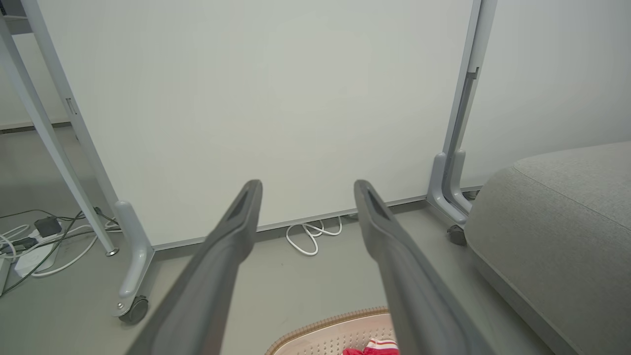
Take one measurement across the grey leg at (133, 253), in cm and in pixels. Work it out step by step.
True size ≈ 23.6 cm
Endpoints: (132, 305), (134, 211)
Size in the image = √((134 - 132)² + (305 - 211)²) = 94 px
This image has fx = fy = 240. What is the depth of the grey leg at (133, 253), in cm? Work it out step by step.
Distance from the camera = focal length · true size / size in the image = 240 · 23.6 / 94 = 60.3 cm
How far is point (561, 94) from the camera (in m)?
0.80
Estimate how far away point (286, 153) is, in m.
0.67
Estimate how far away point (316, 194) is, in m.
0.75
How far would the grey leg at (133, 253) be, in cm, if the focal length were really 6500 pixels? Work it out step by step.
Distance from the camera = focal length · true size / size in the image = 6500 · 23.6 / 94 = 1631.9 cm
